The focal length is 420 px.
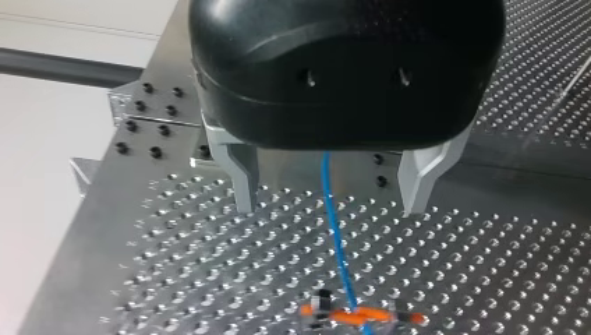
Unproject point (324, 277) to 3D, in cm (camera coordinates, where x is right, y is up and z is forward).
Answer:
(1.8, -7.5, 32.8)

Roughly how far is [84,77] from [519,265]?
501 mm

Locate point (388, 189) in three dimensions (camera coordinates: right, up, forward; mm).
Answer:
(84, -8, 404)

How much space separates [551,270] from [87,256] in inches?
14.89

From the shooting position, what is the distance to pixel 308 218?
14.33 inches

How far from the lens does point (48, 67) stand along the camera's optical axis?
1.619 ft

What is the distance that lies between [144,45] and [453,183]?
5.029ft

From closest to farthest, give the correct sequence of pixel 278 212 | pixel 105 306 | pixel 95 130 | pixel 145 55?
pixel 105 306, pixel 278 212, pixel 95 130, pixel 145 55

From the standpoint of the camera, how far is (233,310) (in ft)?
0.98

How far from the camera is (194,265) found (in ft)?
1.04

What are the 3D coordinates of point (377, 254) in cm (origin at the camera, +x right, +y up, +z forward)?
(6.4, -6.1, 35.0)

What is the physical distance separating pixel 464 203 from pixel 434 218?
0.04 m

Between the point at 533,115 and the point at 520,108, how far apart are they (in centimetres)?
1.7

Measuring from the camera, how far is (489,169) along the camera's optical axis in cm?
44.6

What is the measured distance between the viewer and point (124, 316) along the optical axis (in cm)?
28.4

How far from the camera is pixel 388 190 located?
40.2cm

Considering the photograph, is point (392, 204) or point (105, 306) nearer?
point (105, 306)

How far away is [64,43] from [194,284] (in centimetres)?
160.5

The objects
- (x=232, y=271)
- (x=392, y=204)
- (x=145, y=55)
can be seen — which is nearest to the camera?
(x=232, y=271)

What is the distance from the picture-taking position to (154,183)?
36.3cm

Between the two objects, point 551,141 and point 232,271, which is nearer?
point 232,271

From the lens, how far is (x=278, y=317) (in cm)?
30.1

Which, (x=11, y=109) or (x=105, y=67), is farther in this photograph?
(x=11, y=109)
